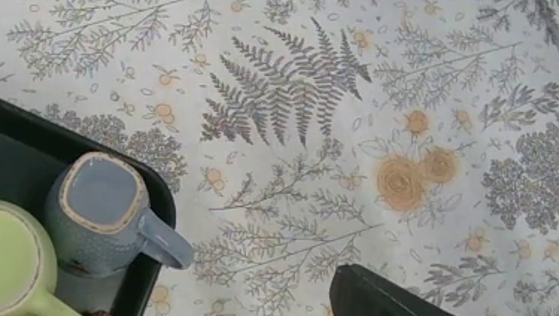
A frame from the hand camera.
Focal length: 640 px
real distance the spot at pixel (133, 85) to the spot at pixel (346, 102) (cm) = 17.2
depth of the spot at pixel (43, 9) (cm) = 44.7
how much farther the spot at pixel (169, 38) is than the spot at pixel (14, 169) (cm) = 7.4
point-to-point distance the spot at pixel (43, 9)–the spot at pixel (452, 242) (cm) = 36.0
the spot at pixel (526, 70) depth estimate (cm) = 61.3
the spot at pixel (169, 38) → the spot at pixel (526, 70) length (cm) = 32.4
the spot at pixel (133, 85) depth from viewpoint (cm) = 46.0
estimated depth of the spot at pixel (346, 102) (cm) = 52.9
